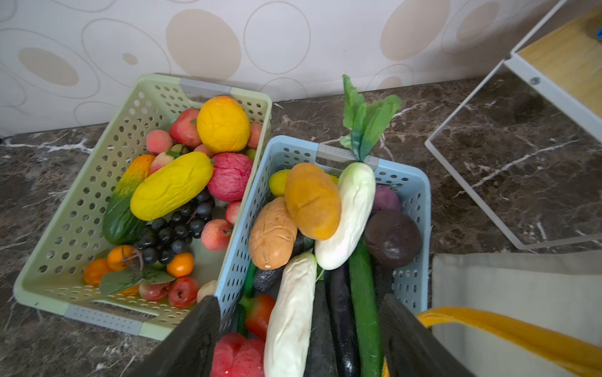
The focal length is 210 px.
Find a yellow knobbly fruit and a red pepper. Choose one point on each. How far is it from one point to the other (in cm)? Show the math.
Yellow knobbly fruit: at (222, 121), depth ≈ 27.7 cm
Red pepper: at (258, 305), depth ≈ 25.1 cm
Gap in the image plane ≈ 22.0 cm
Depth gap = 27.7 − 25.1 = 2.6 cm
Total distance = √(gap in the image plane² + depth gap²) = √(22.0² + 2.6²) = 22.2 cm
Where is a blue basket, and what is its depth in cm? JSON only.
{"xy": [287, 151], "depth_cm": 29.1}
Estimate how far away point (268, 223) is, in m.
0.24
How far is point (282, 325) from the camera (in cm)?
20.2
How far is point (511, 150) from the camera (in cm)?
37.5
